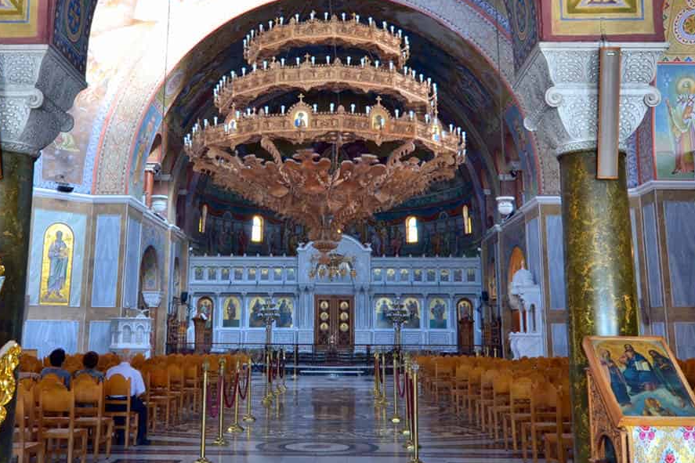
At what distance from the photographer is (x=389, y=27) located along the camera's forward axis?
15.5 metres

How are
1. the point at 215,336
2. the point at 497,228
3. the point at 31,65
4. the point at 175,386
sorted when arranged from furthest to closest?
1. the point at 215,336
2. the point at 497,228
3. the point at 175,386
4. the point at 31,65

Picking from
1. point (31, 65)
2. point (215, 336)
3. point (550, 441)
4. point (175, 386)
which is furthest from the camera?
point (215, 336)

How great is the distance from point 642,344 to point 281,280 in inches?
1080

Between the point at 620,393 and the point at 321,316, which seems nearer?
the point at 620,393

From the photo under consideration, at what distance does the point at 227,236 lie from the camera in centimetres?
3492

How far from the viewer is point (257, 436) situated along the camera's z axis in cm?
1076

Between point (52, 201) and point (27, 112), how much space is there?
13.8m

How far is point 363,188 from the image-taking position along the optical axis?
1465cm

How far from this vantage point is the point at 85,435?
7884 mm

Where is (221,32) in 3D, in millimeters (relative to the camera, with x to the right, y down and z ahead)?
(-3304, -5204, 20364)

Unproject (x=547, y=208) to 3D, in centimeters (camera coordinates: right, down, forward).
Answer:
(452, -55, 1847)

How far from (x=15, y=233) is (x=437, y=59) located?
18909 millimetres

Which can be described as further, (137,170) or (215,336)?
(215,336)

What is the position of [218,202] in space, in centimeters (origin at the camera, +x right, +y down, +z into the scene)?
(-550, -127, 3376)

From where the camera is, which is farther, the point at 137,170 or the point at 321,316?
the point at 321,316

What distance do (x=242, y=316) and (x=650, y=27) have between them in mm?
27119

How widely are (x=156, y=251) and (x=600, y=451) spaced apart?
19.9 metres

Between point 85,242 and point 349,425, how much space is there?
372 inches

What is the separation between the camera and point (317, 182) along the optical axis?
14.5 metres

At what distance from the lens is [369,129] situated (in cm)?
1322

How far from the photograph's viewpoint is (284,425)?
12.1 meters

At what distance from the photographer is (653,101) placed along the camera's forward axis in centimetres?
527
